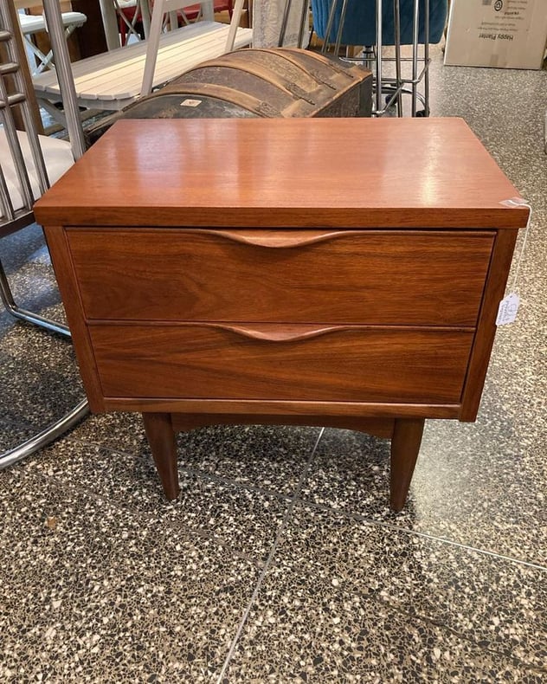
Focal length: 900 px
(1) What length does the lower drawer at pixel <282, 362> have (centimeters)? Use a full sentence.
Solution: Tip to tip, the lower drawer at pixel <282, 362> measures about 45.9 cm.
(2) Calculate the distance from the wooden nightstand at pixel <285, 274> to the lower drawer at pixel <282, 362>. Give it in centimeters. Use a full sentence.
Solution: The straight-line distance between the wooden nightstand at pixel <285, 274> and the lower drawer at pixel <282, 362> is 12.2 cm.
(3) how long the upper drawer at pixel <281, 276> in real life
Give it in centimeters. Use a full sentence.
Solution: Based on the photo, the length of the upper drawer at pixel <281, 276> is estimated at 47.2 cm.
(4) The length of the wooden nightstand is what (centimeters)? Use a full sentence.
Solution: Judging from the image, the wooden nightstand is about 54.0 cm long.
